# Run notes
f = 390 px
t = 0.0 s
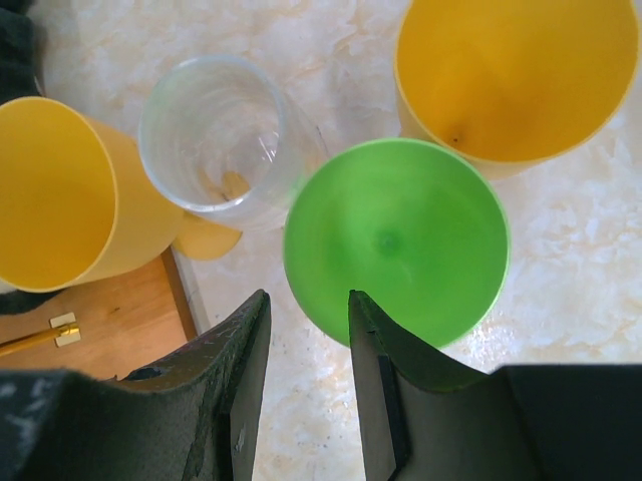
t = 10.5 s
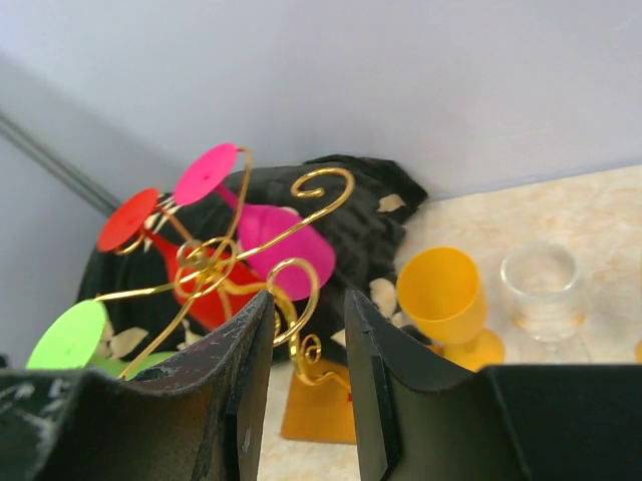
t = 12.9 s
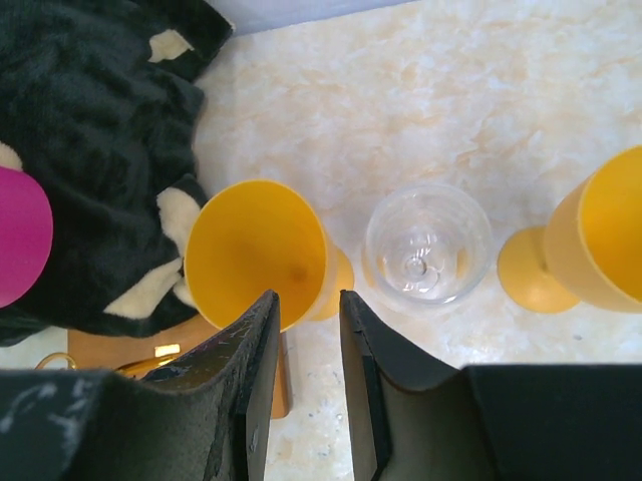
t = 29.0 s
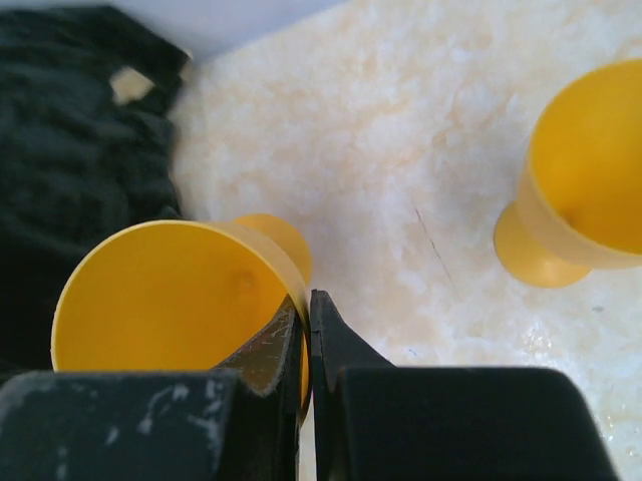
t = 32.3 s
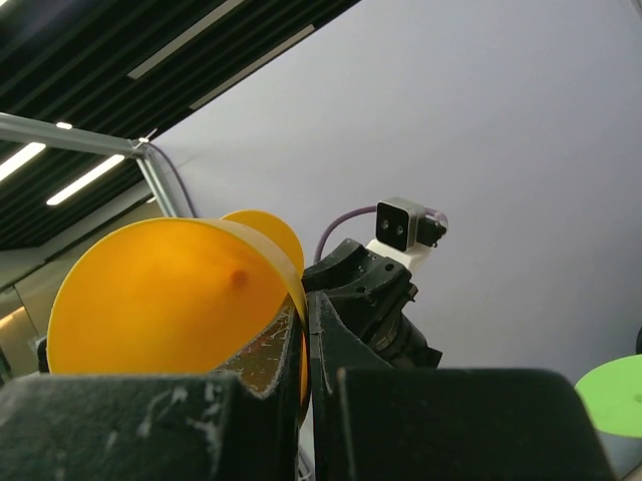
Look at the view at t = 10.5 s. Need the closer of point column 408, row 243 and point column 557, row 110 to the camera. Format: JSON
{"result": "point column 557, row 110"}
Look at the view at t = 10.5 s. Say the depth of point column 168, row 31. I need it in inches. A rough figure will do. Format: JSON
{"result_in": 22}
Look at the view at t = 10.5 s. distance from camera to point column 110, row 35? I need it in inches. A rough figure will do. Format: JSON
{"result_in": 23}
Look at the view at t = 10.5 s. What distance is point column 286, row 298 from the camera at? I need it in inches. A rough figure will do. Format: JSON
{"result_in": 15}
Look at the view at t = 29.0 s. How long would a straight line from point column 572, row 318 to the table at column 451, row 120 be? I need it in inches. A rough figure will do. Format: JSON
{"result_in": 7}
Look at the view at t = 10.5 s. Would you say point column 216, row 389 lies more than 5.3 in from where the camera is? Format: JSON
{"result": false}
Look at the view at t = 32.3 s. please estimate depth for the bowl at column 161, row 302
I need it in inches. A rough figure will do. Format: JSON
{"result_in": 7}
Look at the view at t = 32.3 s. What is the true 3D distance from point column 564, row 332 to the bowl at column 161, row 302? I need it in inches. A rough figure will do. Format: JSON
{"result_in": 32}
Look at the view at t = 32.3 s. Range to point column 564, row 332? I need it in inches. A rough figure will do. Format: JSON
{"result_in": 30}
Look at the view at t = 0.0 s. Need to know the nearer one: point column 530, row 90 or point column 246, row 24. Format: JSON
{"result": "point column 530, row 90"}
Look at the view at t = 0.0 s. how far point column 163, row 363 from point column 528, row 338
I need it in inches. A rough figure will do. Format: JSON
{"result_in": 11}
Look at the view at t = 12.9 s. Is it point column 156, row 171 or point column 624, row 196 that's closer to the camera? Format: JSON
{"result": "point column 624, row 196"}
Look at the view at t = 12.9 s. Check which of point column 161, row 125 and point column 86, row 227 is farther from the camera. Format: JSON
{"result": "point column 161, row 125"}
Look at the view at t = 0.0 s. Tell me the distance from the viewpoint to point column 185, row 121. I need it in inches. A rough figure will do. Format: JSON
{"result_in": 6}
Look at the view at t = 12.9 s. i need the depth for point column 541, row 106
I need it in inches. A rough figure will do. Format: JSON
{"result_in": 14}
